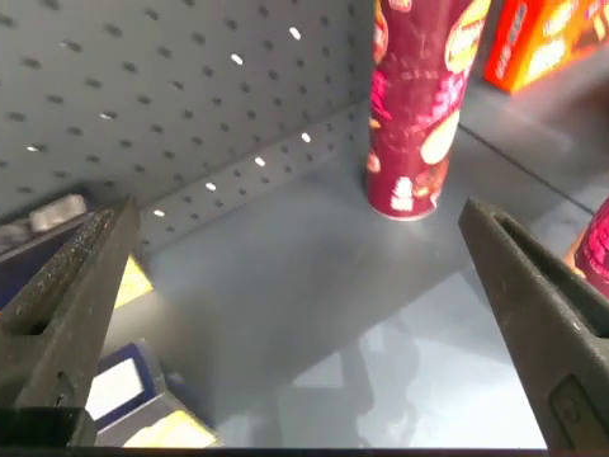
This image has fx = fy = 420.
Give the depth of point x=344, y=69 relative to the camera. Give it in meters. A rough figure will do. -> 0.35 m
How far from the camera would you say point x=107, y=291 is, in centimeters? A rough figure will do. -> 9 cm
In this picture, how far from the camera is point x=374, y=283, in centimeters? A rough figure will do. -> 34 cm
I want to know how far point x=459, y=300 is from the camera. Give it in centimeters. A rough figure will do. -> 33 cm
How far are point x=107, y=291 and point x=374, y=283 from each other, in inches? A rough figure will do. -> 10 in
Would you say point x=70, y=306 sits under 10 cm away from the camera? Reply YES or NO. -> YES
